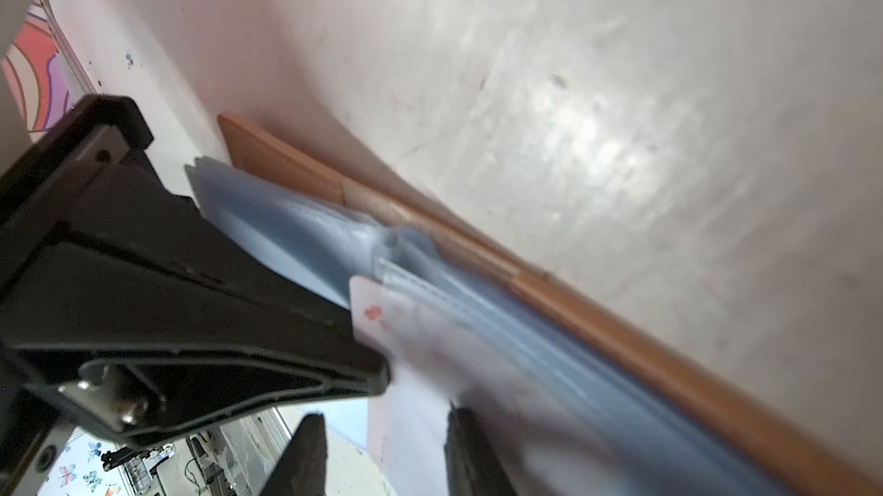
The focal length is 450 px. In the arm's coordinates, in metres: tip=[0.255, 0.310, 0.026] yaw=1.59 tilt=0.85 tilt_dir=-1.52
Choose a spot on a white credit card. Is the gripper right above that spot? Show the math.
White credit card: at (383, 330)
Going straight down, the gripper lands at: (431, 404)
Offset right in the image ≈ -0.014 m
Offset up in the image ≈ 0.013 m
Image right, in the arm's axes = (cos(yaw), sin(yaw)) = (cos(1.59), sin(1.59)) = (-0.019, 1.000)
Image up, in the arm's axes = (-sin(yaw), cos(yaw)) = (-1.000, -0.019)
Move = offset right · image right + offset up · image up = -0.014 · (-0.019, 1.000) + 0.013 · (-1.000, -0.019) = (-0.013, -0.014) m
New position = tip + move = (0.255, 0.310) + (-0.013, -0.014) = (0.242, 0.296) m
Distance to move = √((-0.013)² + (-0.014)²) = 0.019 m
Lined up (within 0.02 m)? 0.019 < 0.02, so yes
